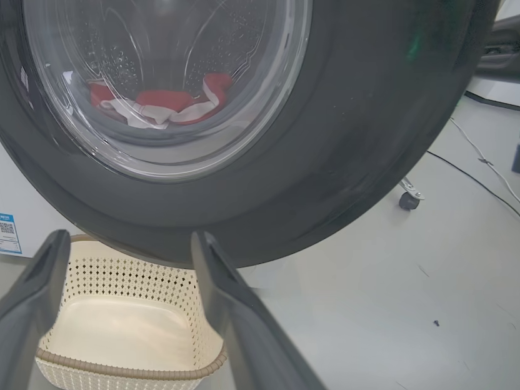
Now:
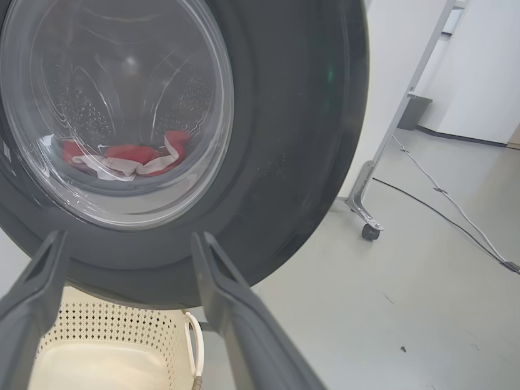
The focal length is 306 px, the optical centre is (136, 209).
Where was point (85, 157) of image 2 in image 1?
[116, 101]
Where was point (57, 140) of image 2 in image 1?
[84, 81]
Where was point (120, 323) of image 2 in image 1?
[144, 280]
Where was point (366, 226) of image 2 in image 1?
[405, 195]
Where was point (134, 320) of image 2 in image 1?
[158, 278]
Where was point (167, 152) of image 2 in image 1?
[206, 98]
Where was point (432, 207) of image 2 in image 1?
[475, 178]
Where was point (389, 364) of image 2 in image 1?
[420, 337]
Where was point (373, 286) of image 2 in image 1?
[408, 257]
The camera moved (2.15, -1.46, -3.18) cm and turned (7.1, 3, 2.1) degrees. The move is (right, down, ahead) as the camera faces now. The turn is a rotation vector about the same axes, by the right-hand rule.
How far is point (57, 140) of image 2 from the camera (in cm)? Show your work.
In image 1: (84, 81)
Lens distortion: small
Corrected for the turn = (84, 81) rotated by (-7.1, -3, -2.1) degrees = (66, 125)
Disparity in y = 125 - 140 = -15 px
Pixels from centre = 125 - 209 = -84 px
Depth = (focal length * move down - pixels from centre * move ahead) / disparity = (306 * (-1.46) - (-84) * (-3.18)) / (-15) = (-446.76 - 267.12) / (-15) = -713.88 / (-15) = 47.6 cm
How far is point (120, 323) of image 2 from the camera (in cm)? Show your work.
In image 1: (144, 280)
Lens distortion: small
Corrected for the turn = (144, 280) rotated by (-7.1, -3, -2.1) degrees = (131, 321)
Disparity in x = 131 - 120 = 11 px
Pixels from centre = 131 - 136 = -5 px
Depth = (focal length * move right - pixels from centre * move ahead) / disparity = (306 * 2.15 - (-5) * (-3.18)) / 11 = (657.9 - 15.9) / 11 = 642 / 11 = 58.4 cm
